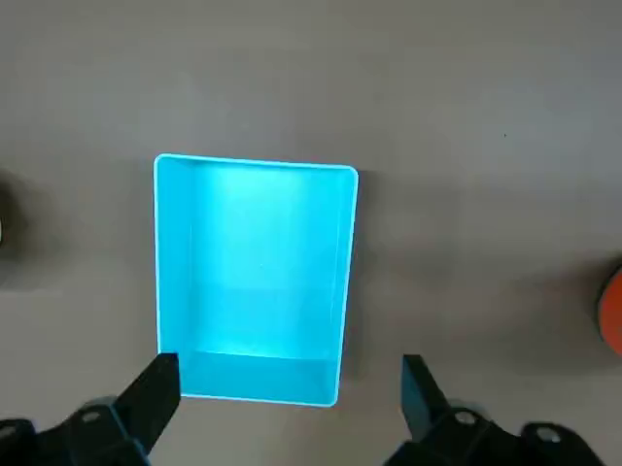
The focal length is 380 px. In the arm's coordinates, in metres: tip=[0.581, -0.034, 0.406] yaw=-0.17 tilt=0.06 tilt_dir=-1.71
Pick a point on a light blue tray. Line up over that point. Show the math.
Light blue tray: pixel (254, 235)
Spot straight below the gripper: (311, 222)
Offset right in the image ≈ -0.084 m
Offset up in the image ≈ -0.019 m
Image right, in the arm's axes = (cos(yaw), sin(yaw)) = (cos(-0.17), sin(-0.17)) = (0.986, -0.169)
Image up, in the arm's axes = (-sin(yaw), cos(yaw)) = (0.169, 0.986)
Move = offset right × image right + offset up × image up = -0.084 × (0.986, -0.169) + (-0.019) × (0.169, 0.986) = (-0.086, -0.005) m
Target = tip + move = (0.581, -0.034) + (-0.086, -0.005) = (0.495, -0.039) m
Length of the move = √((-0.086)² + (-0.005)²) = 0.086 m
Lined up before moving (within 0.02 m)? 0.086 ≥ 0.02, so no
